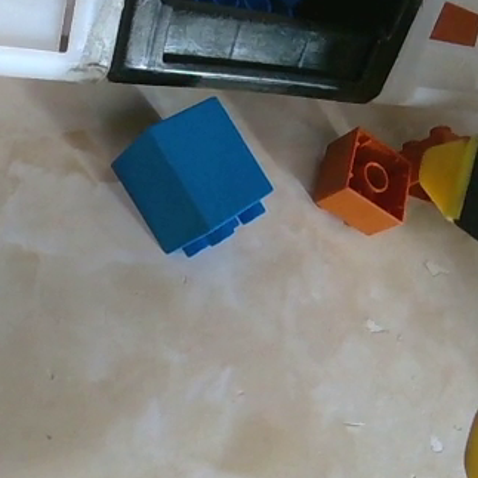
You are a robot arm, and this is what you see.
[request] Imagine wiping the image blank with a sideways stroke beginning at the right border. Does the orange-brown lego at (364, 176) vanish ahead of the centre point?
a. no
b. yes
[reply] b
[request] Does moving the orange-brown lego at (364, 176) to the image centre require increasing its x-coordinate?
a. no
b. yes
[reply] a
